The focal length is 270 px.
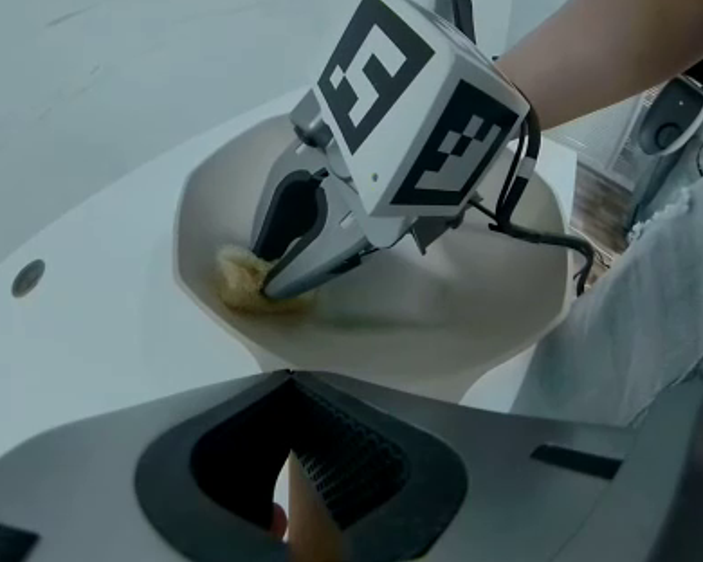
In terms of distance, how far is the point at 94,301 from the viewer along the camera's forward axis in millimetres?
223

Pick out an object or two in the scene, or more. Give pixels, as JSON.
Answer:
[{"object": "narrow tan handle", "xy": [316, 535]}]

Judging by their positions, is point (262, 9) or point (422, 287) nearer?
point (422, 287)

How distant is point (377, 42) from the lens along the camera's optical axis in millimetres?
77

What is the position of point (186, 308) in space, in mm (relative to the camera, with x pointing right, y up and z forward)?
(-159, -31, 235)

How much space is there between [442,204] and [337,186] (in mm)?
64

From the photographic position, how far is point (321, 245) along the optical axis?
16.6 centimetres

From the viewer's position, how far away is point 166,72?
1.395ft

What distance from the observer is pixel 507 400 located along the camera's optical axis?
8.80 inches

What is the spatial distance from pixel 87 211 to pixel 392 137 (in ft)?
1.586

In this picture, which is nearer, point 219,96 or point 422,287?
point 422,287

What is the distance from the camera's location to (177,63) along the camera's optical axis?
0.433 meters

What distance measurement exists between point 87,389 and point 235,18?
2.778ft

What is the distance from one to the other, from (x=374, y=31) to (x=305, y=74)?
915mm

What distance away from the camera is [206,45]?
1.504 feet

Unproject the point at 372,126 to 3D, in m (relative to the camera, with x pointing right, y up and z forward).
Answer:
(0.009, 0.055, 0.090)

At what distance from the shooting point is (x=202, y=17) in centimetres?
40.5

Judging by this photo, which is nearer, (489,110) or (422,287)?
(489,110)
